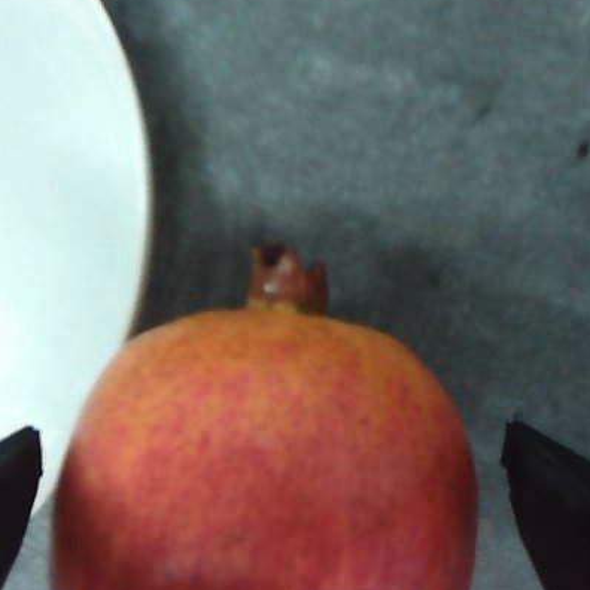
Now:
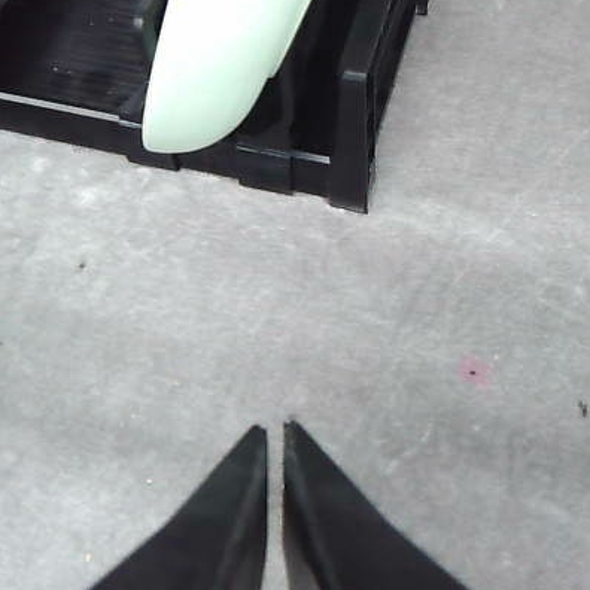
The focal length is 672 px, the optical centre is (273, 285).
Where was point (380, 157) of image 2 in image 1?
out of view
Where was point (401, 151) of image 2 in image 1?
out of view
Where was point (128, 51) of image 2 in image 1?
out of view
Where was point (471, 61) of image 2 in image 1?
out of view
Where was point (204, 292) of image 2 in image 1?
out of view
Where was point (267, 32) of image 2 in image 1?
out of view
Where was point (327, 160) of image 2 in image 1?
out of view
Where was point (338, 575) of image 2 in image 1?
on the gripper
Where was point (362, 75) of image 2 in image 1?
out of view
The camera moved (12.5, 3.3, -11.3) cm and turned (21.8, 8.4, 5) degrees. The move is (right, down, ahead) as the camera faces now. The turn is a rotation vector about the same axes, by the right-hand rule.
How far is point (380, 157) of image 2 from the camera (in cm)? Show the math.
In image 1: out of view, so can't triangulate
Depth by eye ~ 27.9 cm
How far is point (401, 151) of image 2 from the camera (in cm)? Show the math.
In image 1: out of view, so can't triangulate
Depth by eye ~ 27.9 cm
